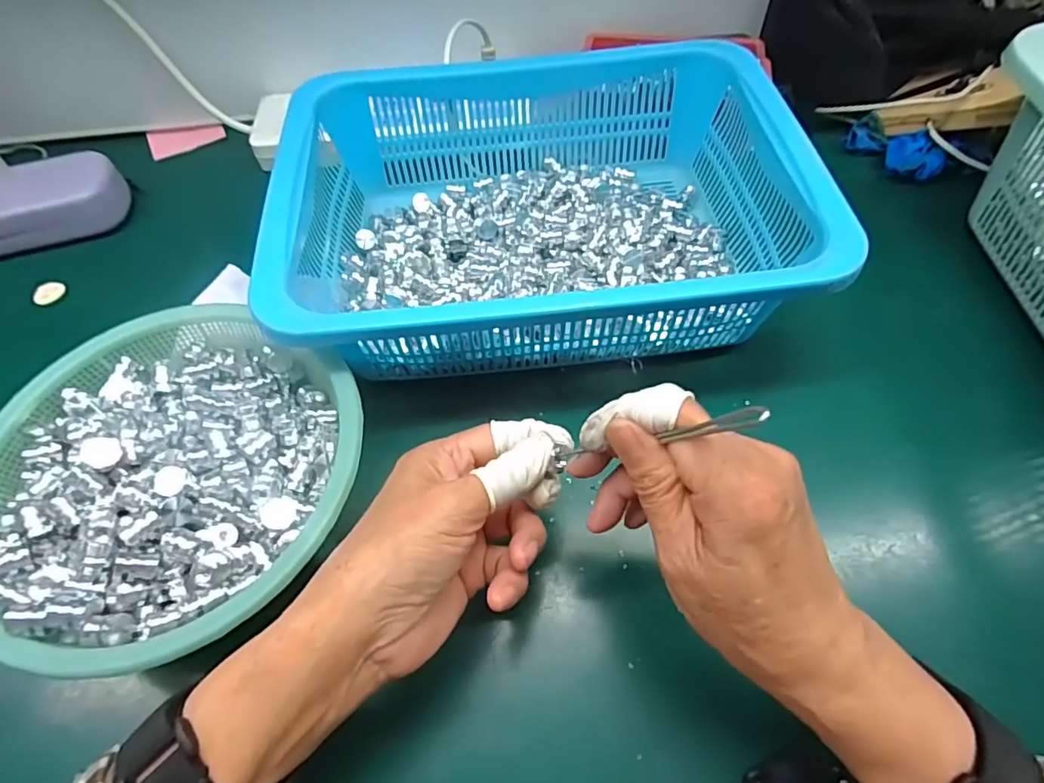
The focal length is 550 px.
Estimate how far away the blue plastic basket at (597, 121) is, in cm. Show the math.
Edge pixels: (247, 295), (869, 241)
Actual size: about 41.3 cm
Size in the image = sqrt((869 - 247)^2 + (295 - 241)^2) = 624 px
Distance from the camera = focal length * actual size / size in the image = 550 * 41.3 / 624 = 36.4 cm
